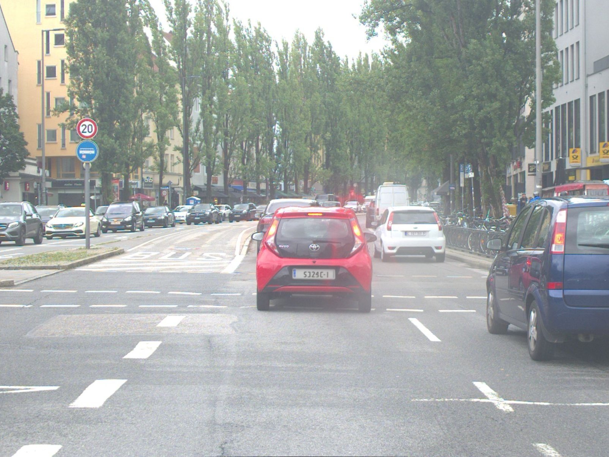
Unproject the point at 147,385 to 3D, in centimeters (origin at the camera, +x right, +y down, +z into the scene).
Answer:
(-128, 128, 1067)

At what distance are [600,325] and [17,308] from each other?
950 centimetres

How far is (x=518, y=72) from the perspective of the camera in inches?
2428

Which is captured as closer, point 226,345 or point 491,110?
point 226,345

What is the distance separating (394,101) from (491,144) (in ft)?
17.6

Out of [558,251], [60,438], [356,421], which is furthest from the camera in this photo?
[558,251]

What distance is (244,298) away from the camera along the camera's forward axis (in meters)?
20.0

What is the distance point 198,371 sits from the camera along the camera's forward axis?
11.7 metres

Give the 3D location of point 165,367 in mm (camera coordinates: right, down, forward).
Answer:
(-1268, 1254, 11859)

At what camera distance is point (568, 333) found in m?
11.8

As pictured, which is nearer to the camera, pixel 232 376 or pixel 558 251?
pixel 232 376

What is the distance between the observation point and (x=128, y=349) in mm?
13422

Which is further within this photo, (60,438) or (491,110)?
(491,110)

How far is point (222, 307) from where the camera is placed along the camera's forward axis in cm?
1840

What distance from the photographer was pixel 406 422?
29.9 ft

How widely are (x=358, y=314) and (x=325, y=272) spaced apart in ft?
2.36

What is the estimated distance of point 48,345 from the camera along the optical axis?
13752 mm

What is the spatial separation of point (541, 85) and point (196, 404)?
191 ft

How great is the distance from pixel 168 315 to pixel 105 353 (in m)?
4.35

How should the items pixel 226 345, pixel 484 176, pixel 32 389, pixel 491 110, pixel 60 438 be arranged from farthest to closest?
1. pixel 484 176
2. pixel 491 110
3. pixel 226 345
4. pixel 32 389
5. pixel 60 438

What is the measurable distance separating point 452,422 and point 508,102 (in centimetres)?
5317

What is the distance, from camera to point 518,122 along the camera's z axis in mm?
63607

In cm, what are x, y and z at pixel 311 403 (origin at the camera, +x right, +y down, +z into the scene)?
(5, 131, 985)
